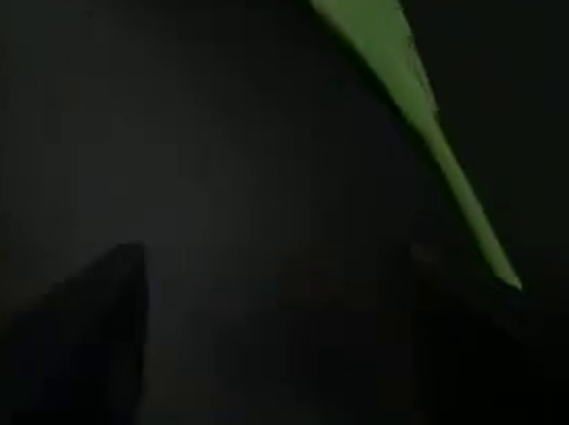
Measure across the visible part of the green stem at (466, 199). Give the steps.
Actual size ≈ 4.3 cm
Edge pixels: (429, 126), (510, 284)
Apparent size = √((510 − 429)² + (284 − 126)²) = 178 px
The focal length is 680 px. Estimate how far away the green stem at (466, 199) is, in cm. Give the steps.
Distance = focal length × actual size / apparent size = 680 × 4.3 / 178 = 16.4 cm
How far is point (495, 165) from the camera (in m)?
0.170
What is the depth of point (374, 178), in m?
0.177
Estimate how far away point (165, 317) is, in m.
0.184
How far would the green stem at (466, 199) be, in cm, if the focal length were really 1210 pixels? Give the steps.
Distance = focal length × actual size / apparent size = 1210 × 4.3 / 178 = 29.2 cm
